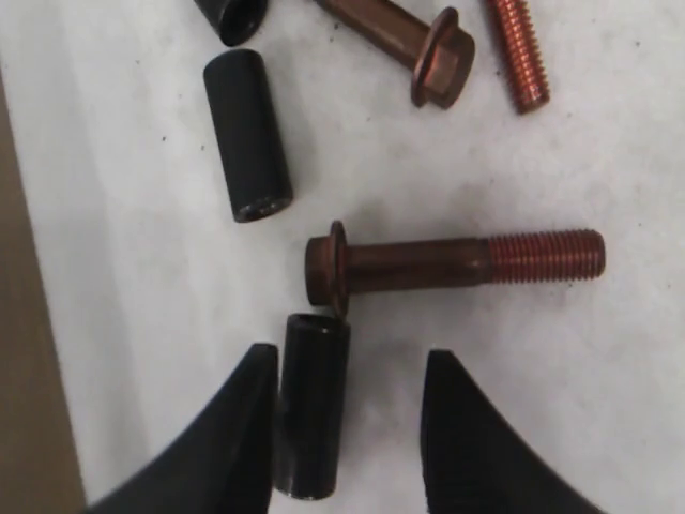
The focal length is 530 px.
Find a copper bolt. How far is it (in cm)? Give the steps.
Position in the image: (450, 262)
Edge pixels: (305, 269), (603, 269)
Span in pixels = 603 - 305 = 298 px
Real span ≈ 6.9 cm
Depth = focal length · real span / span in pixels = 530 · 6.9 / 298 = 12.3 cm
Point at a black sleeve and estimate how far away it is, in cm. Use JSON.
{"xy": [311, 405], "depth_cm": 12.6}
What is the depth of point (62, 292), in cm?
16.2
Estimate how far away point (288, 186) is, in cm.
13.9
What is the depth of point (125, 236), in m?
0.158
